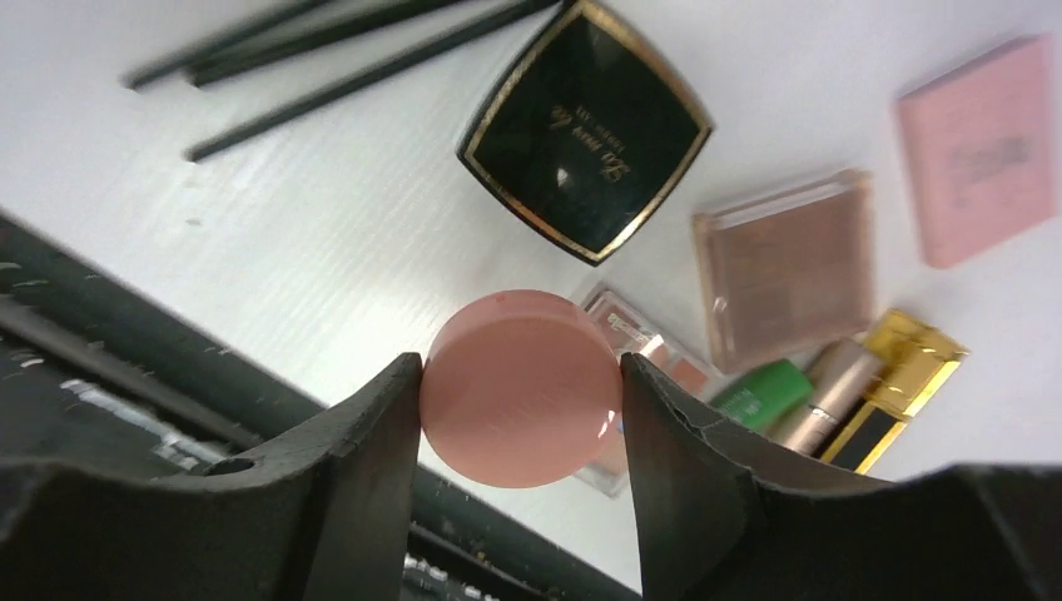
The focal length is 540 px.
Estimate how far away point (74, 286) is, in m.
0.18
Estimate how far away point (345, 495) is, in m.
0.08
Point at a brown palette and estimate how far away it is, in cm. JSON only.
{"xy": [782, 266], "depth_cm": 20.9}
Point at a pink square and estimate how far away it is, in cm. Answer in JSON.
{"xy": [981, 149], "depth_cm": 20.4}
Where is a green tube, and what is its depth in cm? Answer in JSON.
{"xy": [765, 392], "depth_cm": 22.2}
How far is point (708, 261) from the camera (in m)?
0.20
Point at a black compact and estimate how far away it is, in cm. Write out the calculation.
Pixel: (584, 125)
Opposite edges: (517, 216), (655, 50)
Size in the image = √((655 − 517)² + (216 − 50)²) = 216 px
Real size ≈ 6.6 cm
Depth = focal length × real size / size in the image = 540 × 6.6 / 216 = 16.5 cm
